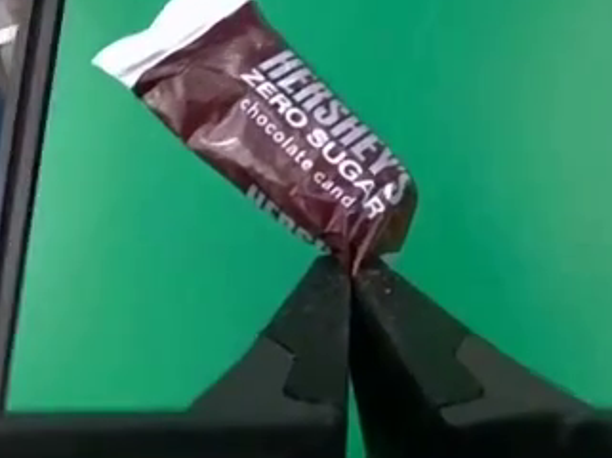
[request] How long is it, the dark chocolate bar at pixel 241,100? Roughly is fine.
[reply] My estimate is 6cm.
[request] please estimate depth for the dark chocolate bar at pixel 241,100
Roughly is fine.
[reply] Roughly 10cm.
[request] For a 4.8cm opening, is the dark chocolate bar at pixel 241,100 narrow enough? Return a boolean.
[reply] True
